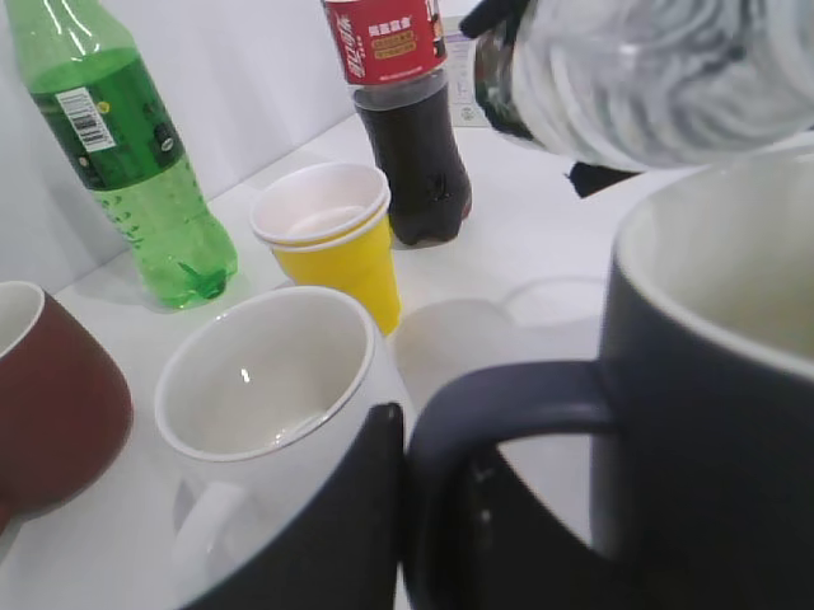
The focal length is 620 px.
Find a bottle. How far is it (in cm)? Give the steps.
Pixel: (83, 73)
Opposite edges: (73, 167), (169, 119)
Apparent size = √((169 - 73)² + (167 - 119)²) = 107 px
Real size ≈ 5.7 cm
Depth = focal length · real size / apparent size = 620 · 5.7 / 107 = 33.0 cm
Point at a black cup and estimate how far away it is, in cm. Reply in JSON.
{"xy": [696, 393], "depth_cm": 7.1}
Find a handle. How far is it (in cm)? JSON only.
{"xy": [490, 407], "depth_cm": 8.7}
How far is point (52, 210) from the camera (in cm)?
44.8
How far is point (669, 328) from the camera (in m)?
0.07
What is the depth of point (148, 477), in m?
0.30
